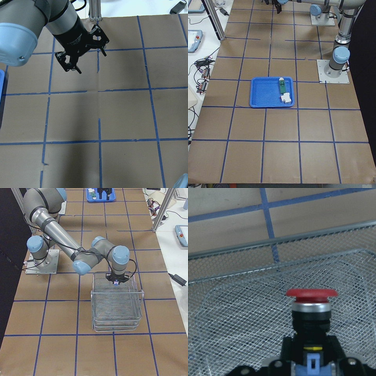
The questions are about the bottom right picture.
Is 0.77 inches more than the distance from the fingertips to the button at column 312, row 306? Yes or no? no
